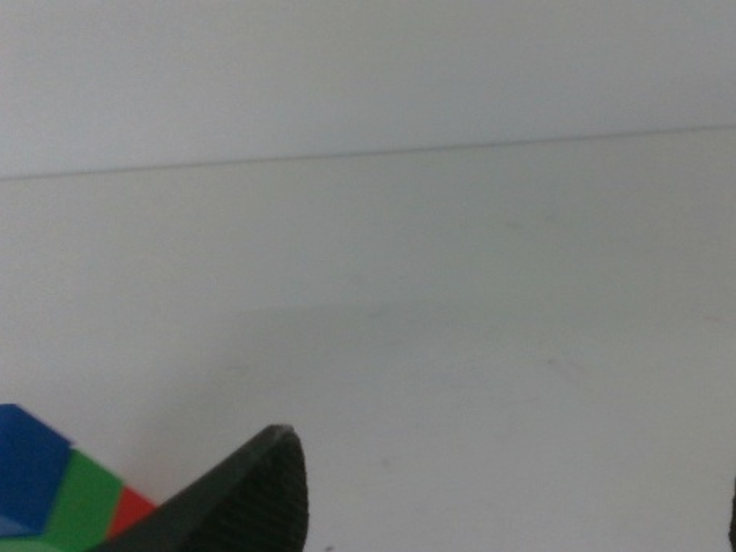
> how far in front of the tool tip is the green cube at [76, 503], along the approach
8.6 inches.
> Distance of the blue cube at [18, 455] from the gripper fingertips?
13.1 inches.
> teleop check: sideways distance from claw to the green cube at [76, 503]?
Left: 8.9 inches.
